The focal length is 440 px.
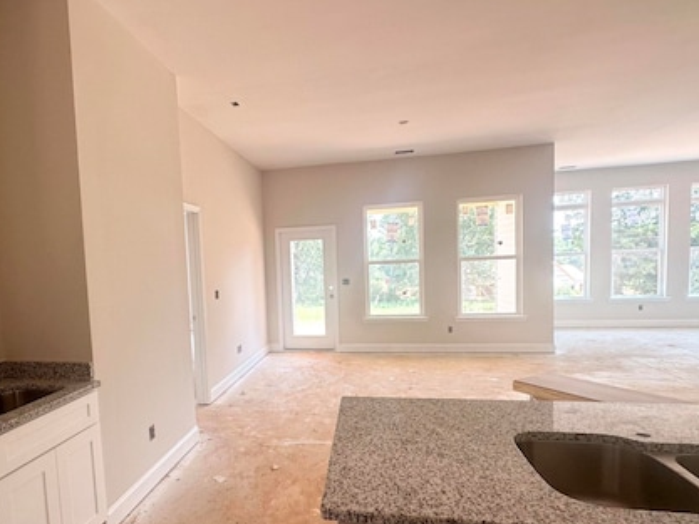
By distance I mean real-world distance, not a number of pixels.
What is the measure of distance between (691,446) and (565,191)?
27.0 ft

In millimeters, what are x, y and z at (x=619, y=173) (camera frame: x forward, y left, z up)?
(8912, -4598, 1497)

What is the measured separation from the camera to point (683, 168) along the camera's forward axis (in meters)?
8.86

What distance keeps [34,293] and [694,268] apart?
10127mm

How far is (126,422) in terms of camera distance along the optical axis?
238 cm

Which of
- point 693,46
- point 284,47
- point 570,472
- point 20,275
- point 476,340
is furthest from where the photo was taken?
point 476,340

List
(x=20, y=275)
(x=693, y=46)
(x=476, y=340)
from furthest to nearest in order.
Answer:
(x=476, y=340), (x=693, y=46), (x=20, y=275)

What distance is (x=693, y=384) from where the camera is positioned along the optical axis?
17.1 feet

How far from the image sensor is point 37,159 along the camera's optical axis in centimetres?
211

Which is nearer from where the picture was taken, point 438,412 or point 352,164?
point 438,412

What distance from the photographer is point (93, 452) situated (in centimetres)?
202

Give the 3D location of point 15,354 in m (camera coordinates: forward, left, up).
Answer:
(2.12, 1.82, -0.50)

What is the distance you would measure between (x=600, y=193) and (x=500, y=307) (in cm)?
350

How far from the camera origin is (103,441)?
7.00 ft

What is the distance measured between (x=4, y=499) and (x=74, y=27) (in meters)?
2.23

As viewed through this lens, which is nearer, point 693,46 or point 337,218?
point 693,46

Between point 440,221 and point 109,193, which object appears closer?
point 109,193

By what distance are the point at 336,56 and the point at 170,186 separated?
4.98 feet

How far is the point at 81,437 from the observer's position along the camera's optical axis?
6.35 ft

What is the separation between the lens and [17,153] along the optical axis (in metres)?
2.12

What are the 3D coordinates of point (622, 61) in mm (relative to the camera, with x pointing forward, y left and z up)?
(3919, -2005, 1500)

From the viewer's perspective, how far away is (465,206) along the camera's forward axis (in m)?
6.97

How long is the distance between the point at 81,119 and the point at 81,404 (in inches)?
57.2
